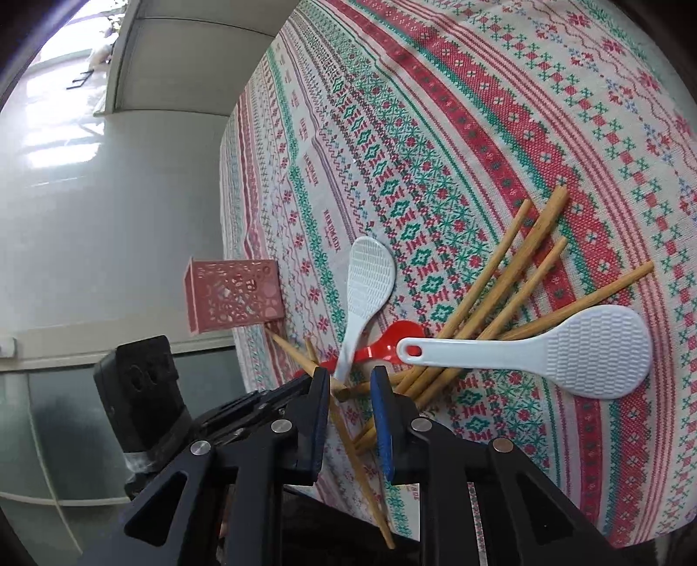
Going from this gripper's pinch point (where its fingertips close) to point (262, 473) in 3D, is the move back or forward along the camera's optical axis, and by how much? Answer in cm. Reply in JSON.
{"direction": "back", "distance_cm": 7.2}

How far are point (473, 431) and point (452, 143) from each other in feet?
0.569

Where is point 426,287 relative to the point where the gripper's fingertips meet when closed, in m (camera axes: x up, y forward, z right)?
(0.048, 0.029, 0.045)

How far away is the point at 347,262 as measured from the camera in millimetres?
209

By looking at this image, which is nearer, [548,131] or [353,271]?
[548,131]

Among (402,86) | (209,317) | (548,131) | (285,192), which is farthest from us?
(285,192)

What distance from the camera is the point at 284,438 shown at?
2.85 inches

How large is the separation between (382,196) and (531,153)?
10.4 cm

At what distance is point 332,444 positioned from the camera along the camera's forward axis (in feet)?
0.818

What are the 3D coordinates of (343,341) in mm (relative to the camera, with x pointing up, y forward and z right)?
(-28, 209, -5)

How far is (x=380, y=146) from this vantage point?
0.557 ft

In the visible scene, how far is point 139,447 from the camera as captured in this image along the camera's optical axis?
0.360 feet

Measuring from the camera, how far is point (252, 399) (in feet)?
0.649

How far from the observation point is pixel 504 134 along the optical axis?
10.4cm

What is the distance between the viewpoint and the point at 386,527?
0.191 meters

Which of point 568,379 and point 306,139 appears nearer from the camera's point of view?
point 568,379

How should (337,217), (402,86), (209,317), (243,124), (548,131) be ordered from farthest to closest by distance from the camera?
(243,124)
(209,317)
(337,217)
(402,86)
(548,131)

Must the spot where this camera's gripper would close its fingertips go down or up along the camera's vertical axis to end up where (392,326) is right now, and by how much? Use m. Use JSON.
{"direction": "up", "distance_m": 0.023}

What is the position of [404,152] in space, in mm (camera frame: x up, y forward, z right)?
(101, 154, 36)

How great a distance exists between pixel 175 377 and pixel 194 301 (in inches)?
3.04

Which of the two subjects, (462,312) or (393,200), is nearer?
(462,312)

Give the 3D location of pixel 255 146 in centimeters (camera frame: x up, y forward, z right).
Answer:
(25.3, 35.3, -14.9)

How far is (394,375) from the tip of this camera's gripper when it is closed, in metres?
0.054

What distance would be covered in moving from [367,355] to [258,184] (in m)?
0.303

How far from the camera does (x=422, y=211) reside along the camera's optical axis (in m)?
0.154

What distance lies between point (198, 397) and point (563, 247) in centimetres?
56.7
